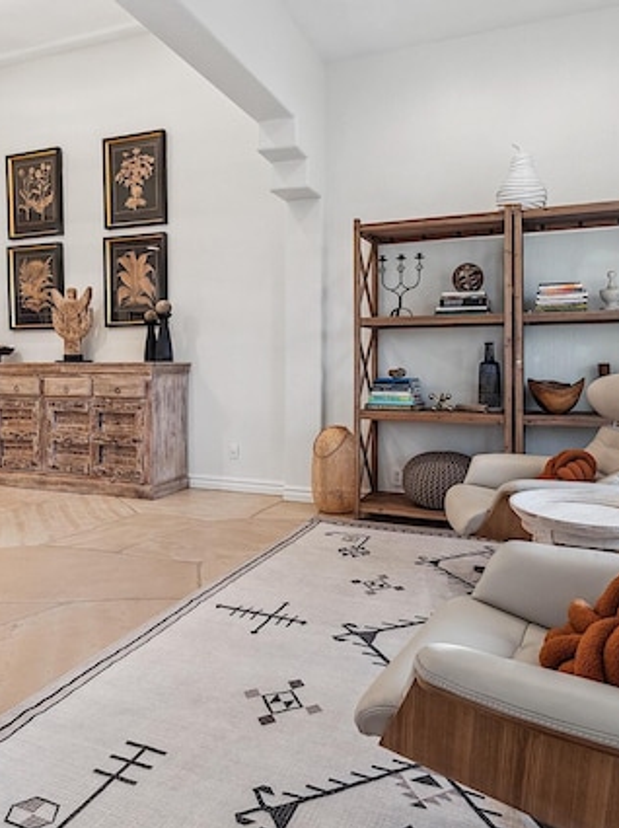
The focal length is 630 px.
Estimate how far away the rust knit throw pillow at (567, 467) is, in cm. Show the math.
Edge pixels: (539, 475), (597, 475)
Actual span ≈ 26.5 cm
Apparent span = 597 − 539 = 58 px
Depth = focal length × actual span ÷ apparent span = 630 × 26.5 ÷ 58 = 287.8 cm
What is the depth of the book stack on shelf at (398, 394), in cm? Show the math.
Edge pixels: (367, 393), (422, 393)
Actual span ≈ 35.5 cm
Apparent span = 422 − 367 = 55 px
Depth = focal length × actual span ÷ apparent span = 630 × 35.5 ÷ 55 = 406.6 cm
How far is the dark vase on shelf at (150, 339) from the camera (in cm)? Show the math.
Edge pixels: (151, 318), (149, 361)
Actual span ≈ 34.7 cm
Apparent span = √((151 − 149)² + (361 − 318)²) = 43 px
Depth = focal length × actual span ÷ apparent span = 630 × 34.7 ÷ 43 = 508.4 cm
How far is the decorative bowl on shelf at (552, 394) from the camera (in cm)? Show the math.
Edge pixels: (527, 388), (584, 388)
Actual span ≈ 34.2 cm
Apparent span = 584 − 527 = 57 px
Depth = focal length × actual span ÷ apparent span = 630 × 34.2 ÷ 57 = 378.0 cm
